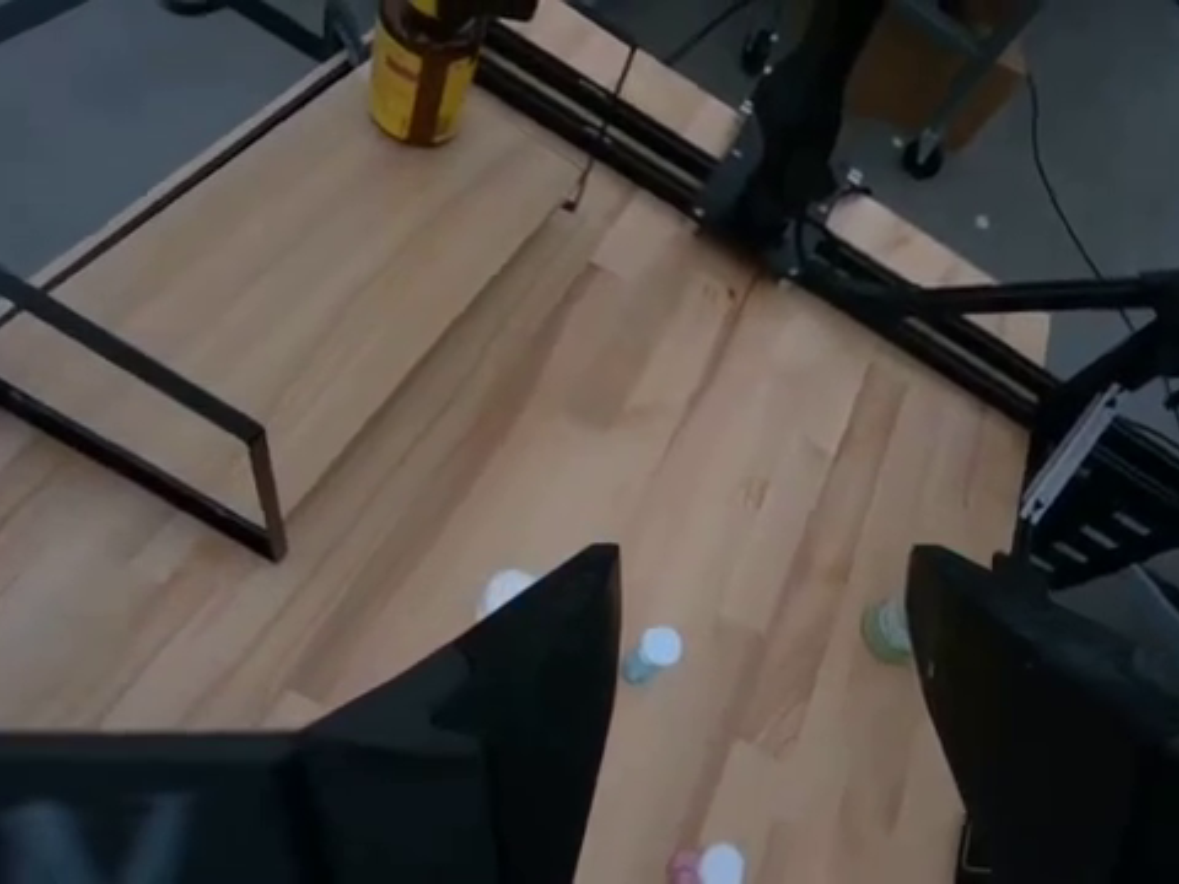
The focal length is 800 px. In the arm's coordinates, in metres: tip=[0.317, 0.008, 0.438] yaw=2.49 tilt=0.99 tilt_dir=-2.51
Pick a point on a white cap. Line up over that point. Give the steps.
White cap: pixel (661, 639)
Going straight down, the gripper lands at: (420, 874)
Gap right in the image: about 0.118 m
Gap up in the image: about 0.133 m
Image right, in the arm's axes = (cos(yaw), sin(yaw)) = (cos(2.49), sin(2.49)) = (-0.795, 0.606)
Image up, in the arm's axes = (-sin(yaw), cos(yaw)) = (-0.606, -0.795)
Move = gap right * image right + gap up * image up = 0.118 * (-0.795, 0.606) + 0.133 * (-0.606, -0.795) = (-0.174, -0.034) m
Target = tip + move = (0.317, 0.008) + (-0.174, -0.034) = (0.143, -0.026) m
Length of the move = sqrt((-0.174)^2 + (-0.034)^2) = 0.177 m
Already lined up (within 0.02 m)? 0.177 >= 0.02, so no
